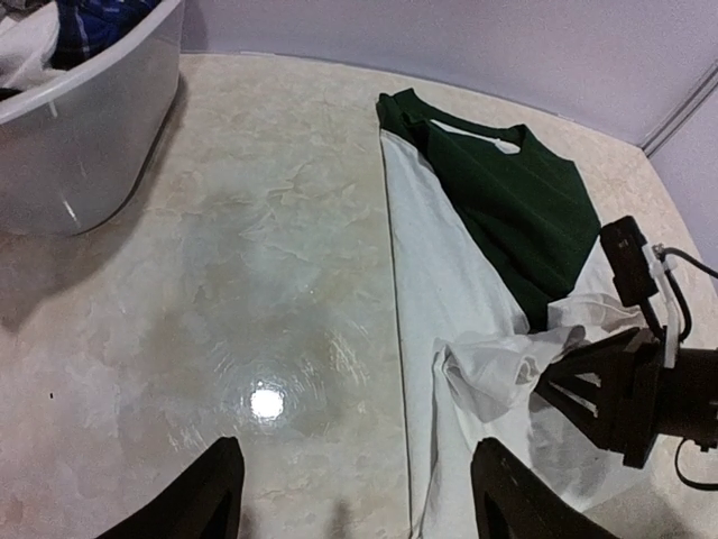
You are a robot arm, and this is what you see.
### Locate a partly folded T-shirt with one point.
449,281

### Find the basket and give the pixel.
79,146

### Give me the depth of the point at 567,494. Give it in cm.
23.6 cm.

